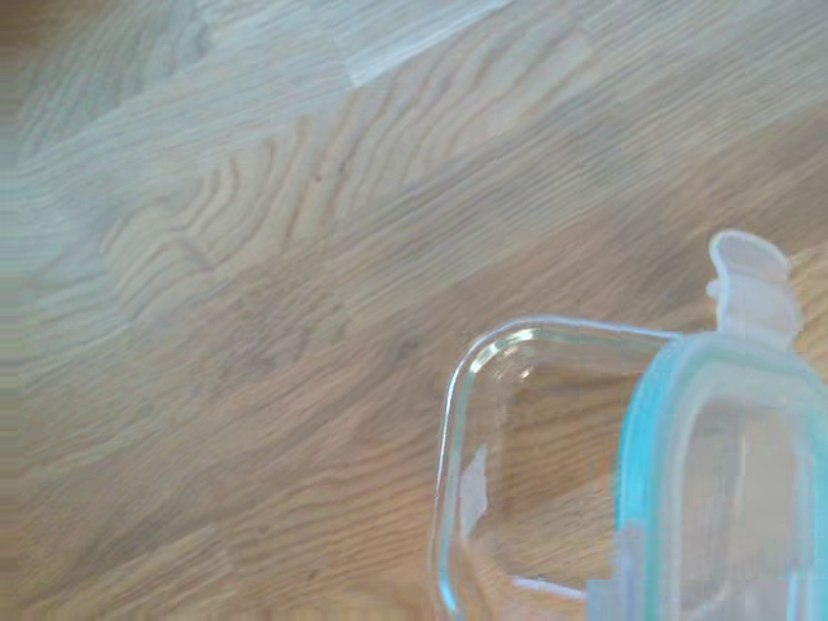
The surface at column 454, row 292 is 0.0 cm above the table.
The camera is 33.7 cm above the table.
